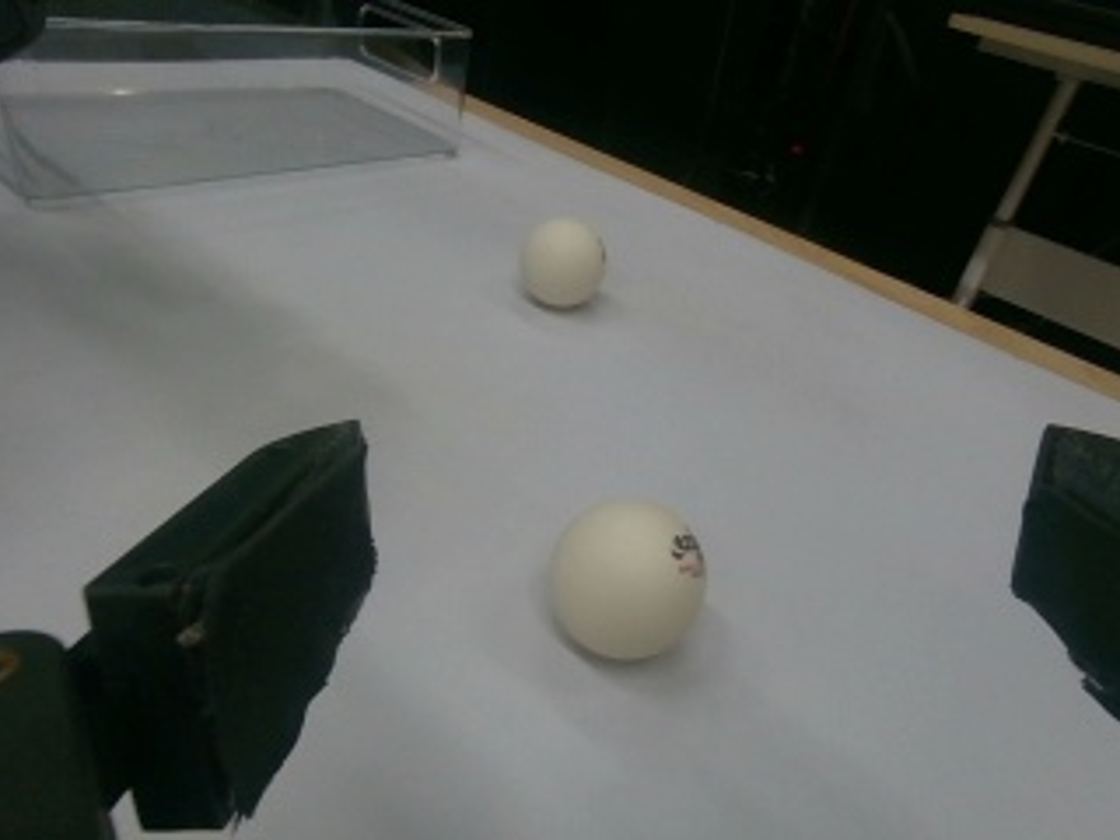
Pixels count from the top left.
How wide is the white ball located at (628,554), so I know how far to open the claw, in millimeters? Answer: 36
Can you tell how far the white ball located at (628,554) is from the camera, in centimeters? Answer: 17.8
